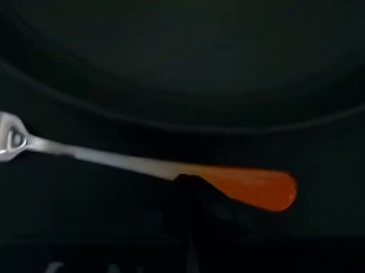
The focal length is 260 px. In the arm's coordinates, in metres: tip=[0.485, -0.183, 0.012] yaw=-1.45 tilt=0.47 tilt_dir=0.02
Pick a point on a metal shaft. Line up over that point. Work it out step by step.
Metal shaft: at (151, 166)
Going straight down, the gripper lands at: (190, 188)
Offset right in the picture ~ -0.017 m
Offset up in the picture ~ 0.010 m
Picture right, in the arm's axes = (cos(yaw), sin(yaw)) = (cos(-1.45), sin(-1.45)) = (0.121, -0.993)
Picture up, in the arm's axes = (-sin(yaw), cos(yaw)) = (0.993, 0.121)
Move = offset right * picture right + offset up * picture up = -0.017 * (0.121, -0.993) + 0.010 * (0.993, 0.121) = (0.008, 0.018) m
New position = tip + move = (0.485, -0.183) + (0.008, 0.018) = (0.493, -0.165) m
Distance to move = sqrt(0.008**2 + 0.018**2) = 0.01970 m
Lined up before moving (within 0.02 m)? 0.01970 < 0.02, so yes
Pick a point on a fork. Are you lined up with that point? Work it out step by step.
Fork: at (113, 159)
Going straight down, the gripper lands at: (190, 188)
Offset right in the picture ~ -0.035 m
Offset up in the picture ~ 0.013 m
Picture right, in the arm's axes = (cos(yaw), sin(yaw)) = (cos(-1.45), sin(-1.45)) = (0.121, -0.993)
Picture up, in the arm's axes = (-sin(yaw), cos(yaw)) = (0.993, 0.121)
Move = offset right * picture right + offset up * picture up = -0.035 * (0.121, -0.993) + 0.013 * (0.993, 0.121) = (0.009, 0.036) m
New position = tip + move = (0.485, -0.183) + (0.009, 0.036) = (0.494, -0.147) m
Distance to move = sqrt(0.009**2 + 0.036**2) = 0.037 m
Lined up (within 0.02 m)? 0.037 >= 0.02, so no
